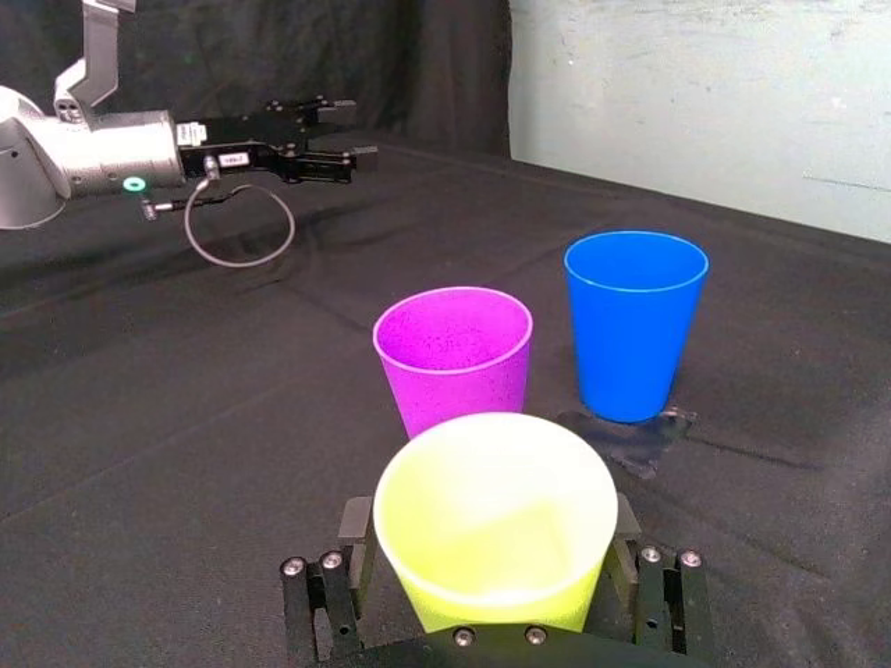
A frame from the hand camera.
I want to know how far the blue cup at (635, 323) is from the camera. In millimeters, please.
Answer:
238 millimeters.
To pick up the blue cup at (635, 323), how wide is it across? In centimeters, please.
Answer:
5.2 centimeters.
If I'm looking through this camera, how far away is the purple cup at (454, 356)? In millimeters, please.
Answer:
261 millimeters.
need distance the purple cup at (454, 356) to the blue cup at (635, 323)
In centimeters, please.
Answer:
8.3 centimeters.
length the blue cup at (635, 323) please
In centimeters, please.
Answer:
9.7 centimeters.
